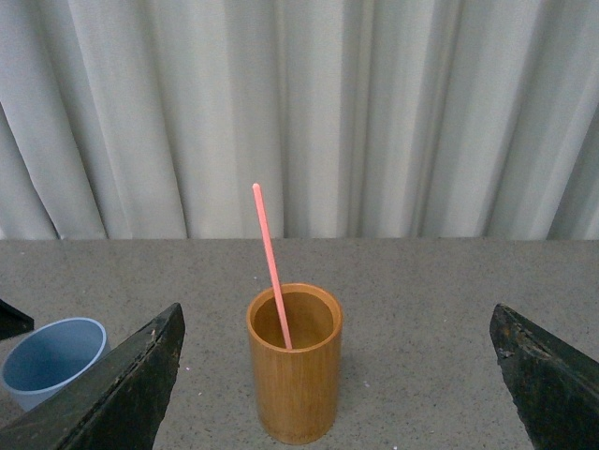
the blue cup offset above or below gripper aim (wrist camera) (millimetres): down: 195
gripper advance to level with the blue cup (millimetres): 162
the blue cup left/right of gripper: left
